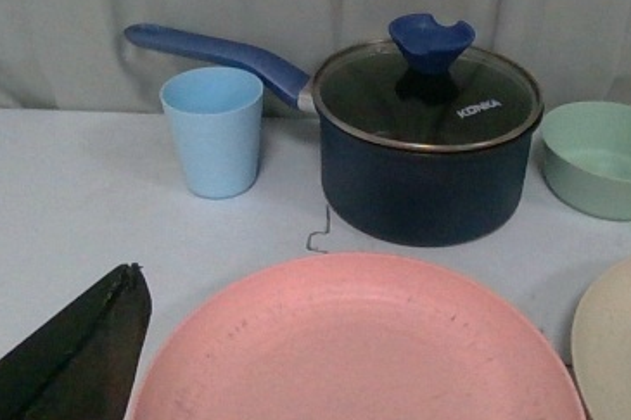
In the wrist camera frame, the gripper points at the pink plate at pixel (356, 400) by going down.
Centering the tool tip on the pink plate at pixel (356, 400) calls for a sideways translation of 6 mm left.
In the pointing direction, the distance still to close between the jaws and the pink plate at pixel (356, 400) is 177 mm.
